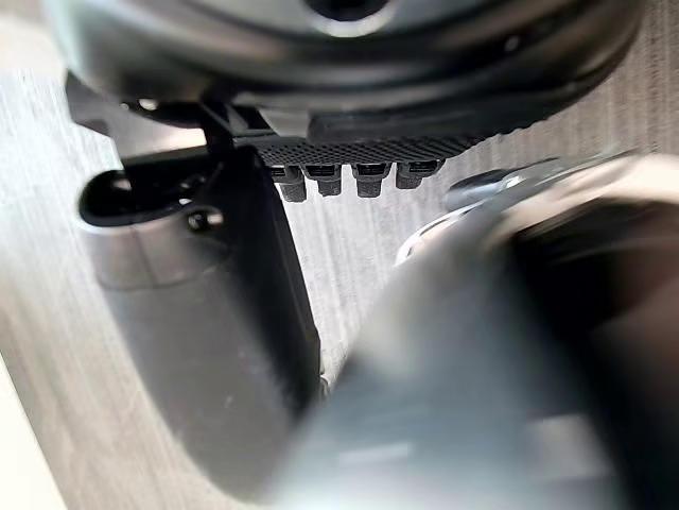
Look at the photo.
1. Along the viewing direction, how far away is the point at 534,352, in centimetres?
8
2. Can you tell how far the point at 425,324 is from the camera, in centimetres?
8
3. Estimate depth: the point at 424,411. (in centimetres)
6
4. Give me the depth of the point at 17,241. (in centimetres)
109
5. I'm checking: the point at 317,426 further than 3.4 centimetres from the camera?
Yes
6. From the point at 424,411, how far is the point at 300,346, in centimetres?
3
